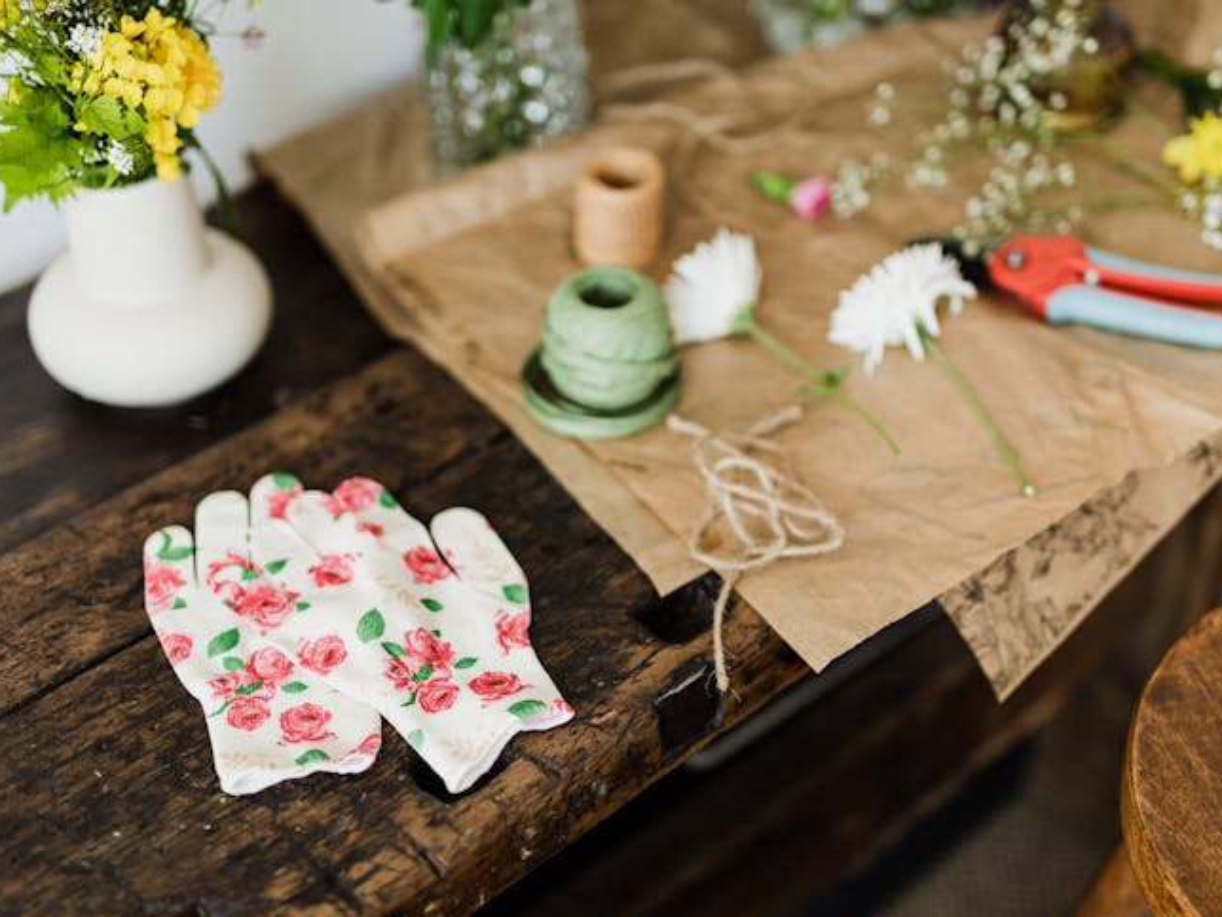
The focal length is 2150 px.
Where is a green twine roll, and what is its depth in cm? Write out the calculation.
Location: (604, 357)
Endpoints: (581, 437), (627, 268)
Size in pixels = √((627 − 581)² + (437 − 268)²) = 175 px
Actual size ≈ 9.1 cm
Depth = focal length × actual size ÷ size in pixels = 2150 × 9.1 ÷ 175 = 111.8 cm
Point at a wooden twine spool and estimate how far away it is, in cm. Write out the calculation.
Location: (619, 207)
Endpoints: (610, 262), (629, 149)
Size in pixels = √((629 − 610)² + (262 − 149)²) = 115 px
Actual size ≈ 6.4 cm
Depth = focal length × actual size ÷ size in pixels = 2150 × 6.4 ÷ 115 = 119.7 cm
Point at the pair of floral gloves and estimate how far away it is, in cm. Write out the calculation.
Location: (344, 633)
Endpoints: (147, 587), (568, 705)
Size in pixels = √((568 − 147)² + (705 − 587)²) = 437 px
Actual size ≈ 21.2 cm
Depth = focal length × actual size ÷ size in pixels = 2150 × 21.2 ÷ 437 = 104.3 cm
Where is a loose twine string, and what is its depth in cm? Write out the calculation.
Location: (750, 513)
Endpoints: (723, 692), (758, 422)
Size in pixels = √((758 − 723)² + (692 − 422)²) = 272 px
Actual size ≈ 13.7 cm
Depth = focal length × actual size ÷ size in pixels = 2150 × 13.7 ÷ 272 = 108.3 cm
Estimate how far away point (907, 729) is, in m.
1.472
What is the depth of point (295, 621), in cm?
105.0
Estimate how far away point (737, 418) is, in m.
1.145
